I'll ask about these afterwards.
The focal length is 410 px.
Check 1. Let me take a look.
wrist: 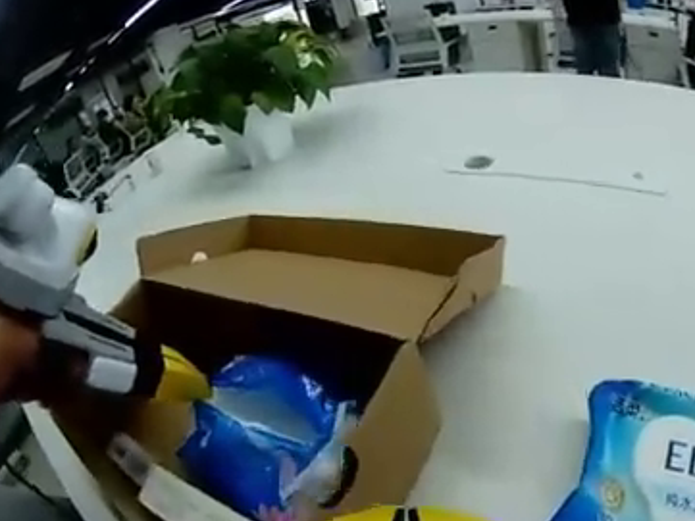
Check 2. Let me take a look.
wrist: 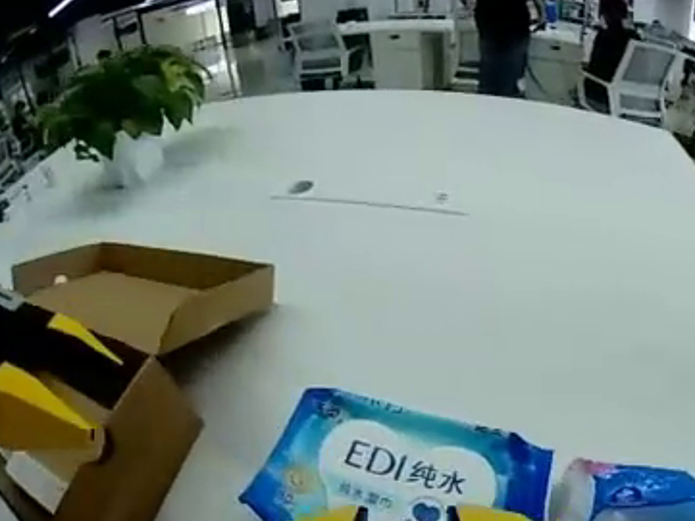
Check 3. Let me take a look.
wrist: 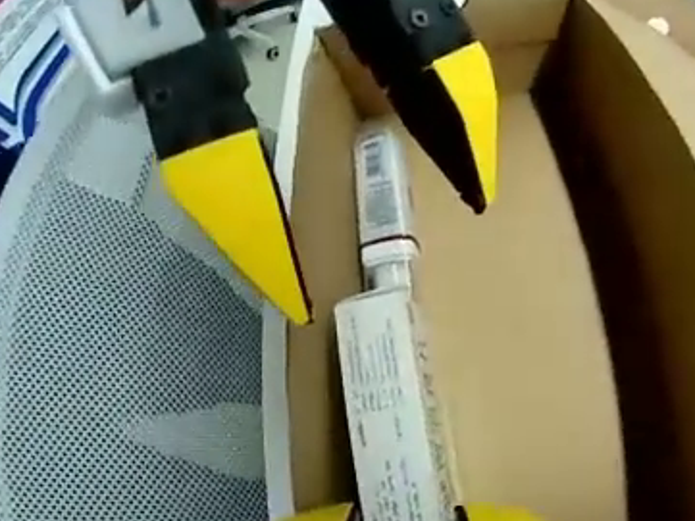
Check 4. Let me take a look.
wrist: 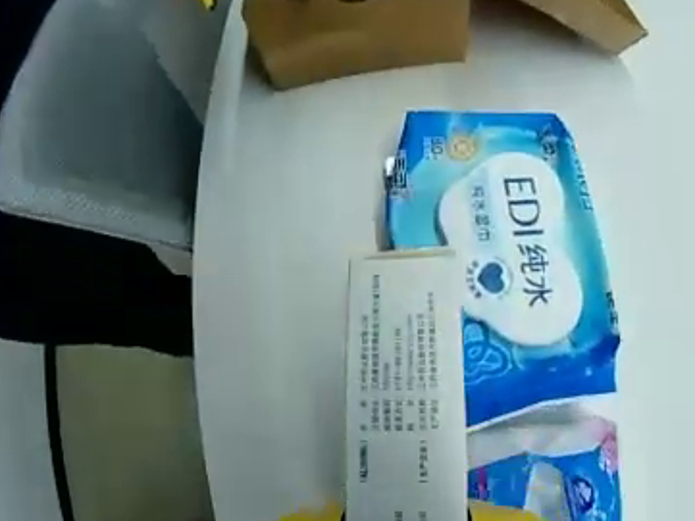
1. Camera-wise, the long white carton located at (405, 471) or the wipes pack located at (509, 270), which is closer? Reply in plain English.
The closer one is the long white carton.
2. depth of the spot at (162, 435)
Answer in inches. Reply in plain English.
The spot at (162, 435) sits about 38.6in away.
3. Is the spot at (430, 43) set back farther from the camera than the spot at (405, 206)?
yes
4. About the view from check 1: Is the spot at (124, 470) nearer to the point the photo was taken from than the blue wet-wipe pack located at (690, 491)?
no
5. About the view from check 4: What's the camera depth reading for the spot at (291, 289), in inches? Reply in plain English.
Roughly 10.3in.
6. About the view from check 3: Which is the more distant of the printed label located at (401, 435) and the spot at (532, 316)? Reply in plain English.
The spot at (532, 316) is further away.
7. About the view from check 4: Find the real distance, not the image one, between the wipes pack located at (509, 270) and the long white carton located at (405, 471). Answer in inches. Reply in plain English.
About 5.7in.
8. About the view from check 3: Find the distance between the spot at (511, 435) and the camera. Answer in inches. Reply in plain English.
The depth is 6.6in.
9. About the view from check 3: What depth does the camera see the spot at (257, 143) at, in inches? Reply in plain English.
Close to 3.1in.
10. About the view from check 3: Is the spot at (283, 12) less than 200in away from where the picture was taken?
yes
